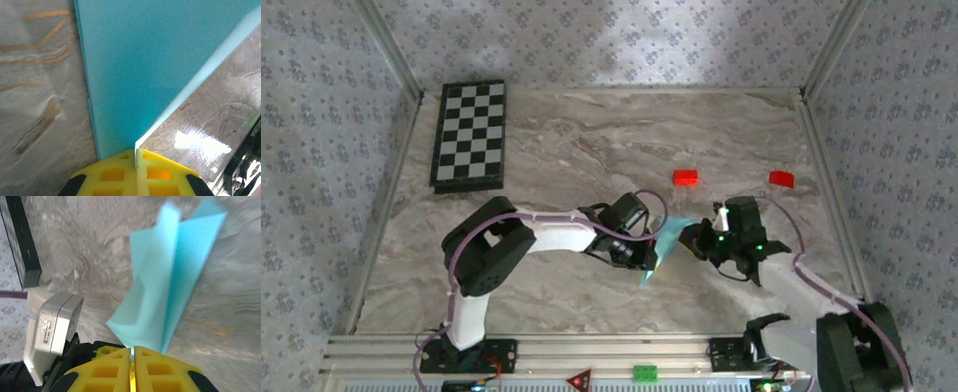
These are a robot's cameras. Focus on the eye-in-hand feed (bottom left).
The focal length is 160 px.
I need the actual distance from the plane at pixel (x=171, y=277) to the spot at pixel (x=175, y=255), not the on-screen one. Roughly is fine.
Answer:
0.02 m
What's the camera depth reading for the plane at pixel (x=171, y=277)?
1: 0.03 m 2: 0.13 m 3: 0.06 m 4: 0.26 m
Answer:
2
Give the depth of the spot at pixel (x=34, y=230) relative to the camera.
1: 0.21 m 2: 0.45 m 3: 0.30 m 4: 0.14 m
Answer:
2
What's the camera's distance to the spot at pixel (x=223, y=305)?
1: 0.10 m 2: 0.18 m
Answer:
1
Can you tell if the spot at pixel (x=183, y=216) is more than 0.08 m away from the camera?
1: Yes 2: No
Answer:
1
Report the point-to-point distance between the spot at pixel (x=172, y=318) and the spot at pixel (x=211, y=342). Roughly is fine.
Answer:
0.03 m
